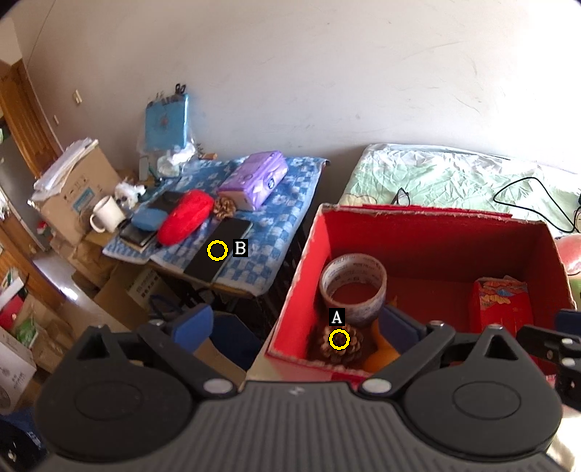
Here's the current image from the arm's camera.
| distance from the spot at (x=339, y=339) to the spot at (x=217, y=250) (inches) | 12.5 |
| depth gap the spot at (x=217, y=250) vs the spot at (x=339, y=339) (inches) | 8.8 |
